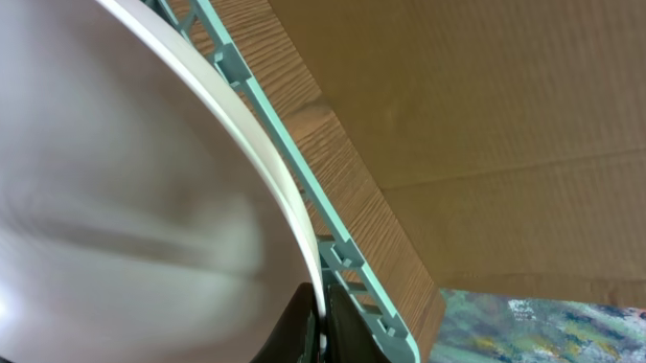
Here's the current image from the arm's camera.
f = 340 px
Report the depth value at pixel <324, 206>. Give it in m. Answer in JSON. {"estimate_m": 0.285}
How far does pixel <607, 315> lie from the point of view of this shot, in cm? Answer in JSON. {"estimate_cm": 42.7}
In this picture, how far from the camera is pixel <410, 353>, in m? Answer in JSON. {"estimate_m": 0.334}
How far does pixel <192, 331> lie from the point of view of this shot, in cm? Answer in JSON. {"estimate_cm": 15.1}
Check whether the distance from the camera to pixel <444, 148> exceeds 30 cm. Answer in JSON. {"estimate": true}
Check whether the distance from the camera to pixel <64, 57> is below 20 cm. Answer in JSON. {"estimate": true}
